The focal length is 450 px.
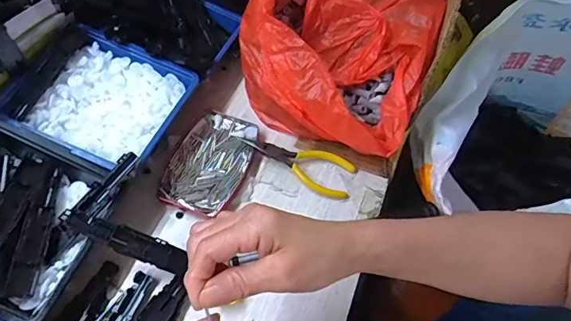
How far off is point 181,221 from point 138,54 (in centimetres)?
19.2

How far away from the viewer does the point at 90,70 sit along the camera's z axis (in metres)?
0.481

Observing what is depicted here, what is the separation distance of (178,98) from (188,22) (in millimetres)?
116

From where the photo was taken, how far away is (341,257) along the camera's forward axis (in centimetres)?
29.1

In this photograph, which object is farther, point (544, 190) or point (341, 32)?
point (544, 190)

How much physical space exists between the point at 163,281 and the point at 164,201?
0.271 feet

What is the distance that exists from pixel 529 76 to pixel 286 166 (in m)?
0.522

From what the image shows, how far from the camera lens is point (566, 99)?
0.802 m

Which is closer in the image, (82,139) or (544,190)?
(82,139)

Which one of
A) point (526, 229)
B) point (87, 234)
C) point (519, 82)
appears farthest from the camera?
point (519, 82)

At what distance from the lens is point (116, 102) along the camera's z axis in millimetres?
478

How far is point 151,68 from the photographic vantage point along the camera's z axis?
0.490 m

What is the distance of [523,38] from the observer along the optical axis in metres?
0.685

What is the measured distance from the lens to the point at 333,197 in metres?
0.473

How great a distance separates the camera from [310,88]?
444mm

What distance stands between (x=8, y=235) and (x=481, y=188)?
28.23 inches

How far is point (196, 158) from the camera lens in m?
0.488

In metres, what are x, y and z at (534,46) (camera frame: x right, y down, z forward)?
(0.382, -0.177, 0.700)

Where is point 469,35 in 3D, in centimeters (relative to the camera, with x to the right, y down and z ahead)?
(40.4, -27.7, 99.1)

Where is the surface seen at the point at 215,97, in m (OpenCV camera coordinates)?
(-0.089, -0.080, 0.556)

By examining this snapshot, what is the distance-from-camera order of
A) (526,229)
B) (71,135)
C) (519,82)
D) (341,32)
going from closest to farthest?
1. (526,229)
2. (71,135)
3. (341,32)
4. (519,82)

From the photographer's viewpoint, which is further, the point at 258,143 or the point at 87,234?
the point at 258,143

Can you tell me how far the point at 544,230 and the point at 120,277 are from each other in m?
0.363
